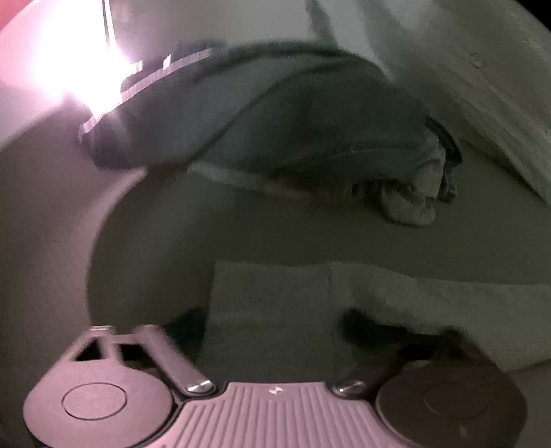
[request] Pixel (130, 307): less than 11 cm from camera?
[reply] no
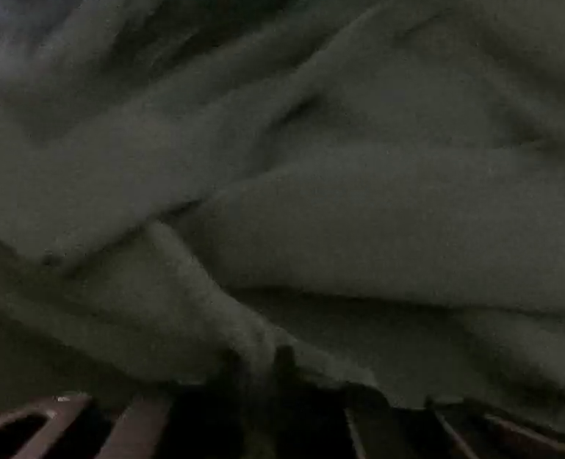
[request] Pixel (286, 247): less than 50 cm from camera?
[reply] yes
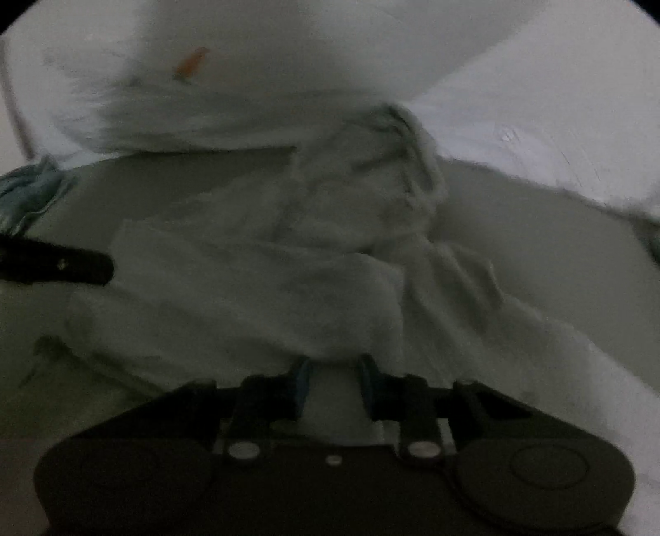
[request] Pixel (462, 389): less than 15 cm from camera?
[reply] yes
